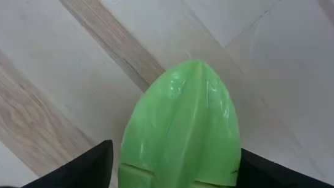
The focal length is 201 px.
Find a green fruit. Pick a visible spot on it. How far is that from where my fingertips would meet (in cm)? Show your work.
Where the fingertips would meet: pixel (161, 147), depth ~ 11.0 cm
Green fruit: pixel (181, 137), depth ~ 7.7 cm
Forward = object depth - fingertip depth = 7.7 - 11.0 = -3.3 cm
Right of the fingertips ~ 0.5 cm
Down from the fingertips ~ -1.0 cm
Straight-line distance = sqrt(forward**2 + right**2 + down**2) = sqrt((-3.3)**2 + 0.5**2 + (-1.0)**2) = 3.5 cm
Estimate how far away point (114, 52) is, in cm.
9.9
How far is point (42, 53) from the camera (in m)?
0.104
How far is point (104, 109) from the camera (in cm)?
10.8
